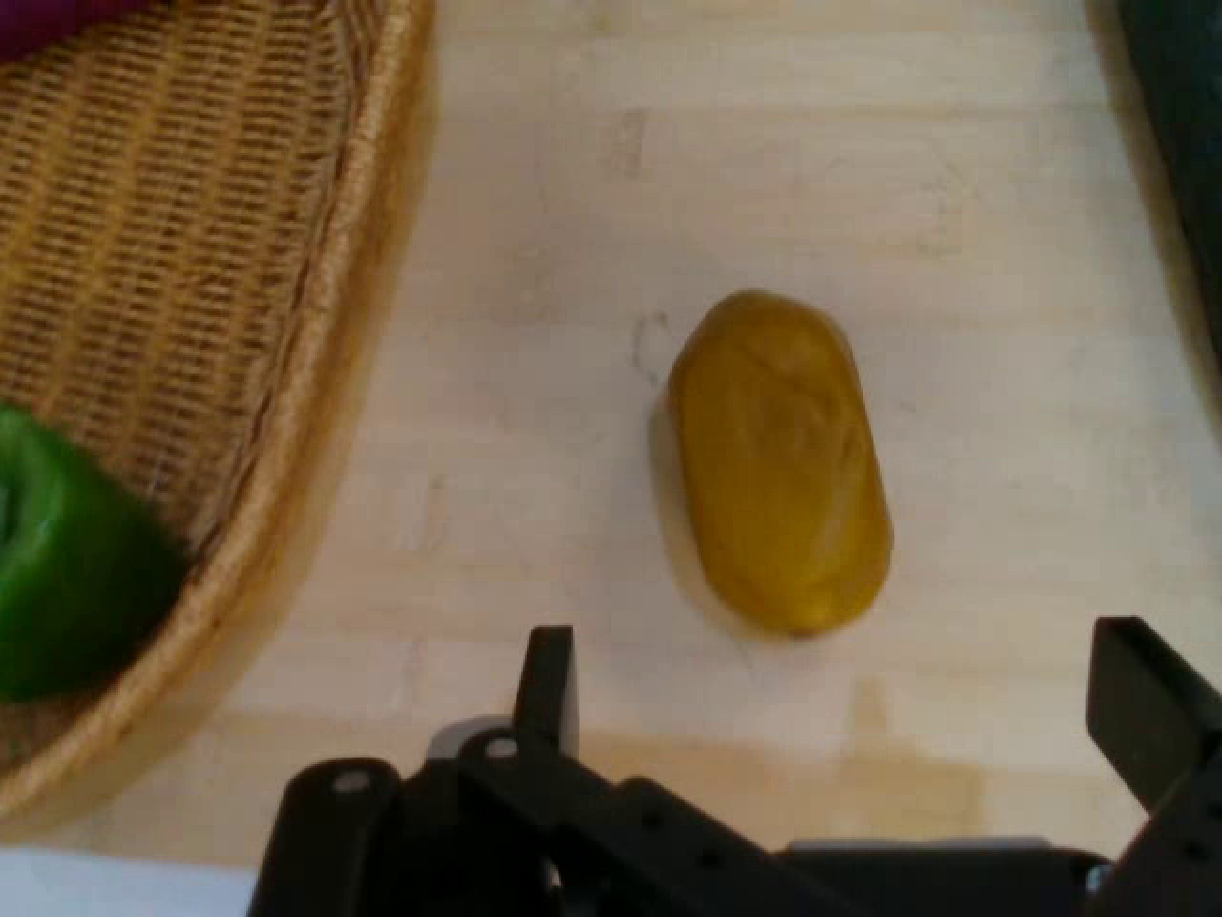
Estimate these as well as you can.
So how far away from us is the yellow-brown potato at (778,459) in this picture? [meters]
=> 0.282
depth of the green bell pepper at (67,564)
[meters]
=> 0.274
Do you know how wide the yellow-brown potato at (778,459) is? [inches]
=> 1.9
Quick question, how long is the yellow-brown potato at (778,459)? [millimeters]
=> 91
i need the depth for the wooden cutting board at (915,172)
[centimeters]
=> 35.2
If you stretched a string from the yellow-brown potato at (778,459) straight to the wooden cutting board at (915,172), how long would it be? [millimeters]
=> 123
